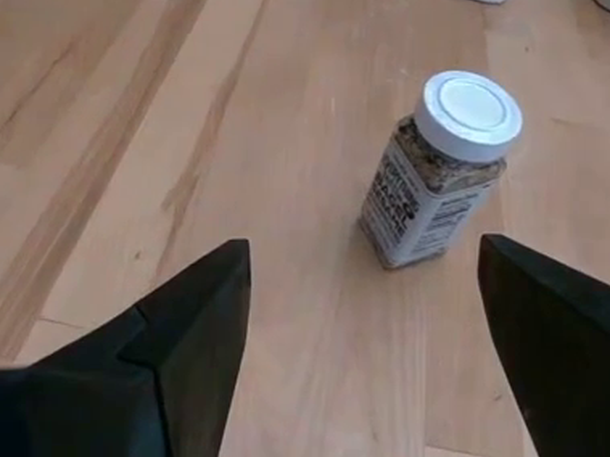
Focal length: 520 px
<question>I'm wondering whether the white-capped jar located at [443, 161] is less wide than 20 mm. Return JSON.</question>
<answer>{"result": false}</answer>
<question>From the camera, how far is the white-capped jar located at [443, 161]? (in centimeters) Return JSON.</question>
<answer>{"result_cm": 22.7}</answer>
